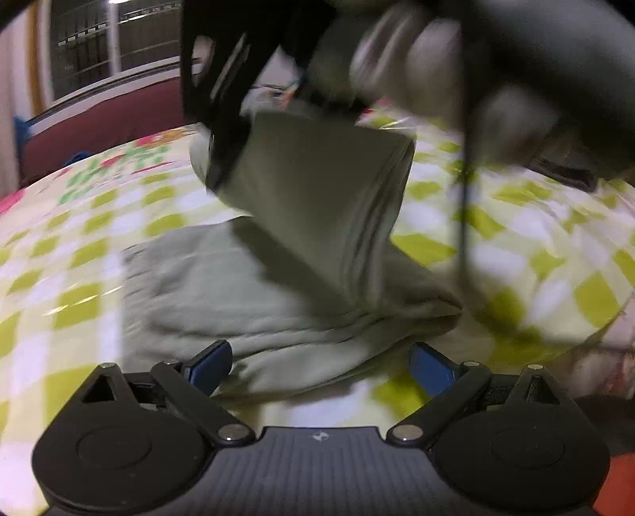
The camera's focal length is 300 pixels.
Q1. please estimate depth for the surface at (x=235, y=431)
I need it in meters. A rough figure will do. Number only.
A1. 0.06

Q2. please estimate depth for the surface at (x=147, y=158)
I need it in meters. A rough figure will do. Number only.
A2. 0.62

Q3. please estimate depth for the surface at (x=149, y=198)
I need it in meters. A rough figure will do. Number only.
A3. 0.41

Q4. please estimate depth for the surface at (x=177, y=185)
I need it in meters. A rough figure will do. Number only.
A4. 0.44

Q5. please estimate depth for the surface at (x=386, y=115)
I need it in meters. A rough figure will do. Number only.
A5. 0.66

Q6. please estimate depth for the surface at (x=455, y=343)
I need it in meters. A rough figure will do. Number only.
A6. 0.18

